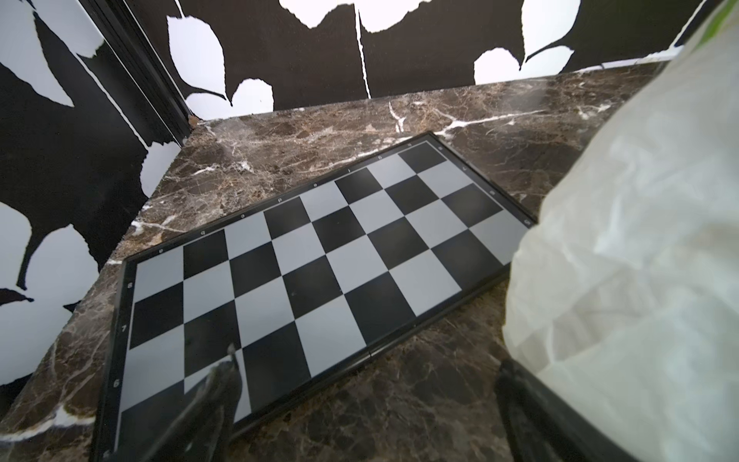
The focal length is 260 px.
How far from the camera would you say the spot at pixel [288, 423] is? 5.7 inches
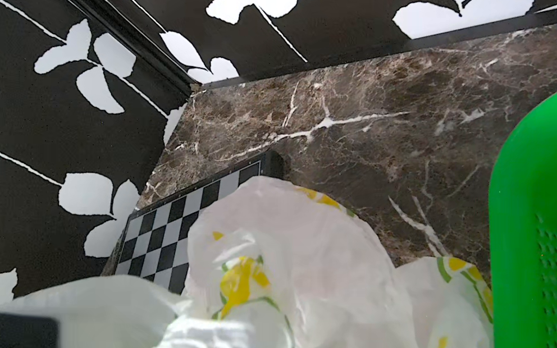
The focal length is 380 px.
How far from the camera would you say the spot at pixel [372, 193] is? 14.4 inches
